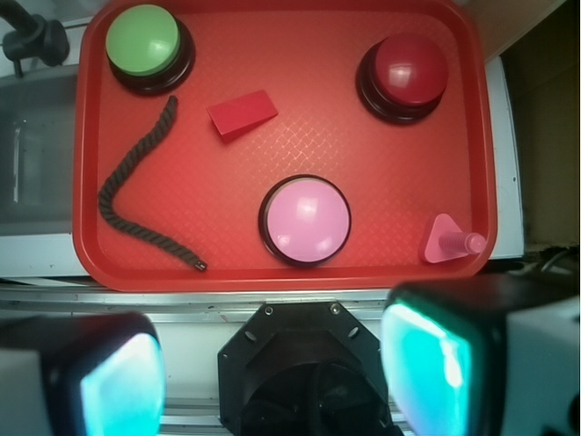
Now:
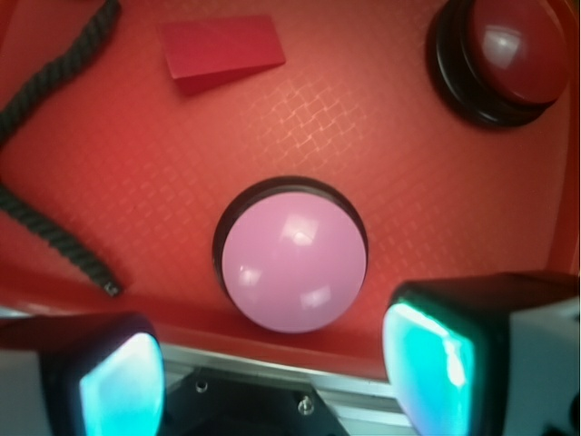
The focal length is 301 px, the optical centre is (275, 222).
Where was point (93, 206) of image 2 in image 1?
[180, 218]
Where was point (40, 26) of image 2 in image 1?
[125, 117]
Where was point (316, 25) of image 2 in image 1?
[291, 90]
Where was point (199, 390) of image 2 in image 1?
[268, 314]
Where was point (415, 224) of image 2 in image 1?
[375, 190]
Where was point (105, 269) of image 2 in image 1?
[194, 254]
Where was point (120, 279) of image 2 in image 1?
[203, 260]
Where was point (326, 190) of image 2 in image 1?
[317, 178]
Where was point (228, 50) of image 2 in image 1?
[246, 114]
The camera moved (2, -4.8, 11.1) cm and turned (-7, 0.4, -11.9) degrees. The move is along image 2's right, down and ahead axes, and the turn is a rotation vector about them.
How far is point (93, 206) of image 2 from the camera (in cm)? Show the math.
Match in image 1: (180, 218)
Lens distortion: too large to triangulate
Depth ~ 17.2 cm
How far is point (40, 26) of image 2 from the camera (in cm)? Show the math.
Match in image 1: (125, 117)
Lens distortion: too large to triangulate
Depth ~ 16.2 cm
